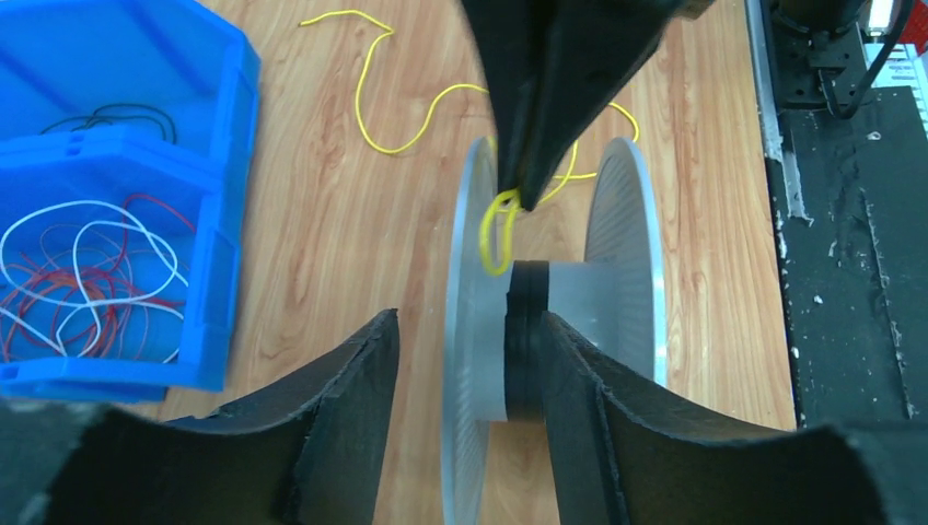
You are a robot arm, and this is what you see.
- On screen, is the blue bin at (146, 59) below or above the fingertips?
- The blue bin at (146, 59) appears above the fingertips in the frame.
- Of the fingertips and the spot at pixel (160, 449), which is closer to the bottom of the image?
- The spot at pixel (160, 449) is nearer the bottom of the image than the fingertips.
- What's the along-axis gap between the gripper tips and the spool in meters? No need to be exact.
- Around 0.04 meters to go.
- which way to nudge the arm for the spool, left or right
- Right, judging by the image.
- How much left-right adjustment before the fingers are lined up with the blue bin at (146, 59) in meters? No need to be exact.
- It comes to 0.29 meters left.
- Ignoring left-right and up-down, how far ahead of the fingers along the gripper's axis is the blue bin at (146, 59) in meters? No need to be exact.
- That'd be 0.32 meters.
